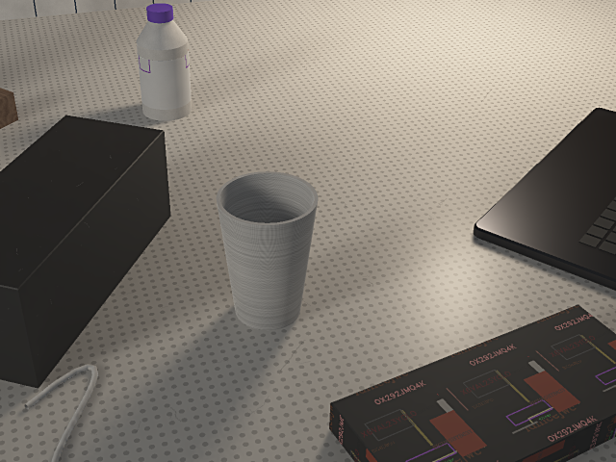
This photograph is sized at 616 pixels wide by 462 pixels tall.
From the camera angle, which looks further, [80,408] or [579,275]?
[579,275]

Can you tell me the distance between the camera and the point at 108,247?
744 millimetres

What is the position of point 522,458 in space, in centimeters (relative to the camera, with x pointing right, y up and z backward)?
(14.4, -15.3, -58.5)

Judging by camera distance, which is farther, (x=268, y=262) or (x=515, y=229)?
(x=515, y=229)

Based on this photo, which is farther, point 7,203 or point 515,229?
point 515,229

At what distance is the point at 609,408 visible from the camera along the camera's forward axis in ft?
2.05

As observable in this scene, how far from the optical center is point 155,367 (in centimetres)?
69.1

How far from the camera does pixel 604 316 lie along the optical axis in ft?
2.48

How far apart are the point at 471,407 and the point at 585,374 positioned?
9.8 centimetres

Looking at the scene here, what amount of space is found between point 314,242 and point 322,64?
42.5cm

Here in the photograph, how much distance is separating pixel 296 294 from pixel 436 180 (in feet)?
0.94

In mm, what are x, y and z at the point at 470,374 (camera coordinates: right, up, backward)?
(121, -107, -651)

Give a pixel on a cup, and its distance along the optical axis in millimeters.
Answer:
(267, 247), 672 millimeters

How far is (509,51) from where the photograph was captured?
1.25 meters

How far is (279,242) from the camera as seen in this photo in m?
0.67

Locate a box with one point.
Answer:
(72, 234)

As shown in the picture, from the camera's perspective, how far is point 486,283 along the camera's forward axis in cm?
79.1

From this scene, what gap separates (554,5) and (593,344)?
87.7 cm

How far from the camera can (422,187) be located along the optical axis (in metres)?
0.93
